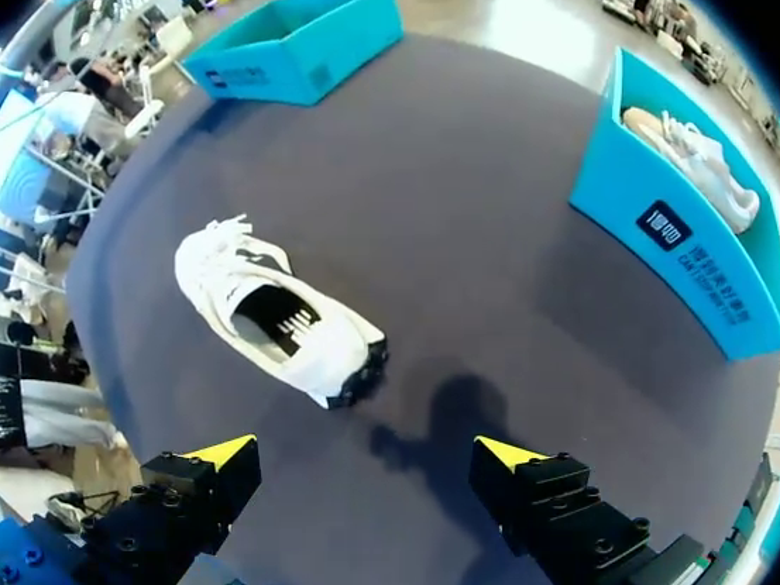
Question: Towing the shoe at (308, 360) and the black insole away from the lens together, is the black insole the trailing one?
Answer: No

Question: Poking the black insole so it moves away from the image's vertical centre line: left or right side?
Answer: Right

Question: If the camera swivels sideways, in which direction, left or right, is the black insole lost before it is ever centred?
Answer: Right

